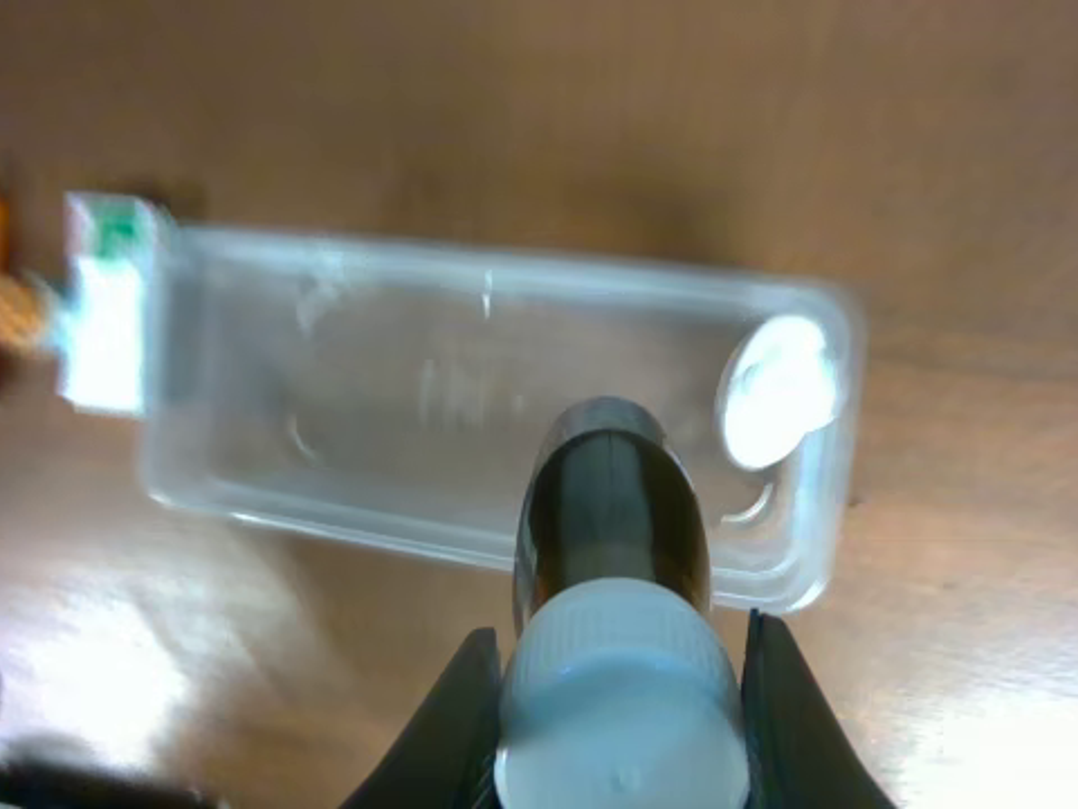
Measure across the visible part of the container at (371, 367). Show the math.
True size ≈ 17.6 cm
Edge pixels: (475, 563), (514, 253)
Size in the image = √((514 − 475)² + (563 − 253)²) = 312 px
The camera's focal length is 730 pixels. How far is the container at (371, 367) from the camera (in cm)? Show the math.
Depth = focal length × true size / size in the image = 730 × 17.6 / 312 = 41.2 cm
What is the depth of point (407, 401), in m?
0.42
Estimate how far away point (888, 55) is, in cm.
36.1
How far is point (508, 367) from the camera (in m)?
0.41
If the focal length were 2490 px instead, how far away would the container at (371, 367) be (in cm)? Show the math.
Depth = focal length × true size / size in the image = 2490 × 17.6 / 312 = 140.5 cm
